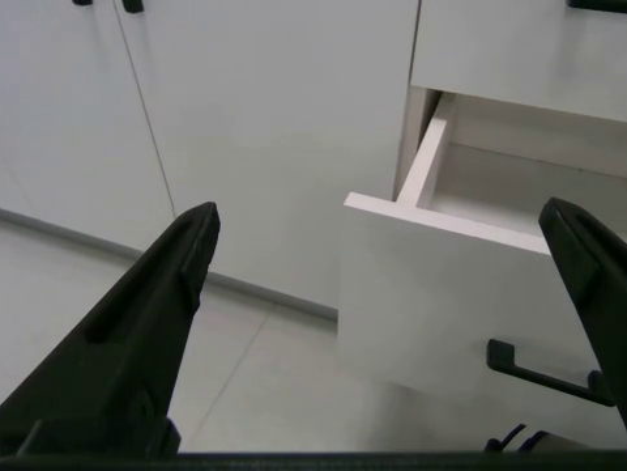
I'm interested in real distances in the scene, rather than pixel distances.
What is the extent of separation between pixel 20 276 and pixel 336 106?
80.1 centimetres

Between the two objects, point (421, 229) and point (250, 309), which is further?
point (250, 309)

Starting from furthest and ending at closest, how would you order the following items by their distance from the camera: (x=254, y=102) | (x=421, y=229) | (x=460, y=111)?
(x=460, y=111) > (x=254, y=102) > (x=421, y=229)

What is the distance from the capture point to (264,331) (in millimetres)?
829

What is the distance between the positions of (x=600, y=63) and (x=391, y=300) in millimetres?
312

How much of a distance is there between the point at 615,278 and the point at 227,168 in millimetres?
602

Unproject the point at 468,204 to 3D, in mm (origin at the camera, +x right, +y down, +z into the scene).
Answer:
(221, -44, 594)

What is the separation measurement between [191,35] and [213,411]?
22.53 inches

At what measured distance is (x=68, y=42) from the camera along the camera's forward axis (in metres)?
0.626

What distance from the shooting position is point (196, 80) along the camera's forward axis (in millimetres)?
582

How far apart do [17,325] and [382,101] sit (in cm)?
80.9

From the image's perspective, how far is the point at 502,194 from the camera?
2.000 ft

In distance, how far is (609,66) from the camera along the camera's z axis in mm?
394

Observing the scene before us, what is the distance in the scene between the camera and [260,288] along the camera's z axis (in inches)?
33.91

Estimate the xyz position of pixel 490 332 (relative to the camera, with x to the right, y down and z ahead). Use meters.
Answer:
(0.144, 0.079, 0.336)

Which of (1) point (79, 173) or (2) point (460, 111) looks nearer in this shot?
(2) point (460, 111)

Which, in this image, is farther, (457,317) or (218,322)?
(218,322)

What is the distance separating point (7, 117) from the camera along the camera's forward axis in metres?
0.769

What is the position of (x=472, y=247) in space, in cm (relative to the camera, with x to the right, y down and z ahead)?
(11.4, 0.9, 29.9)

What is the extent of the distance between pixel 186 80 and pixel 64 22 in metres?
0.183

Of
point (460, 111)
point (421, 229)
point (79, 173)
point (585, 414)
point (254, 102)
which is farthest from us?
point (79, 173)

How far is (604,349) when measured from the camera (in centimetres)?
9.8

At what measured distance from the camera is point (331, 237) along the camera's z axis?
0.658 metres
